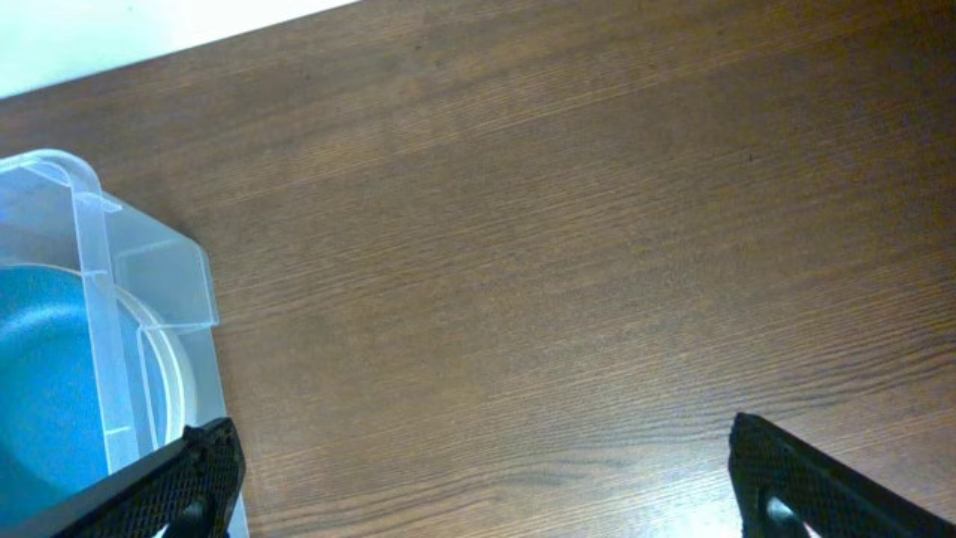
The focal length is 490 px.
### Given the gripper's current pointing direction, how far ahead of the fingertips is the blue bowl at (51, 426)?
18.7 cm

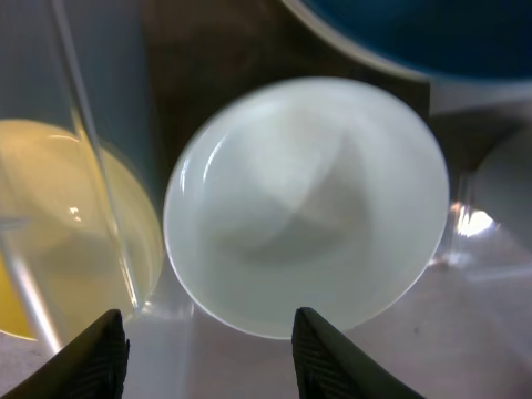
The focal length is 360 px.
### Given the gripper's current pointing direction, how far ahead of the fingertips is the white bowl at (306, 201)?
11.3 cm

